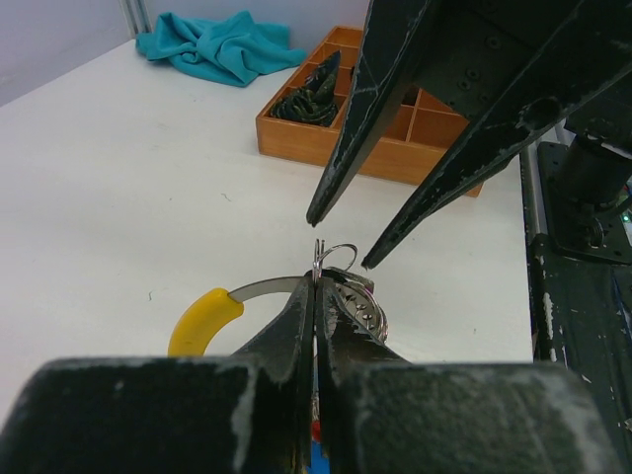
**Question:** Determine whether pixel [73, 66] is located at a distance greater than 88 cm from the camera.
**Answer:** no

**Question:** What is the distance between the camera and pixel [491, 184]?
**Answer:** 44 cm

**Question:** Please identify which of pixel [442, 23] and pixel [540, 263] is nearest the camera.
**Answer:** pixel [442, 23]

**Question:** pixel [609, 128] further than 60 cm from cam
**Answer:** no

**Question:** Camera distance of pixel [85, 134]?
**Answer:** 49 cm

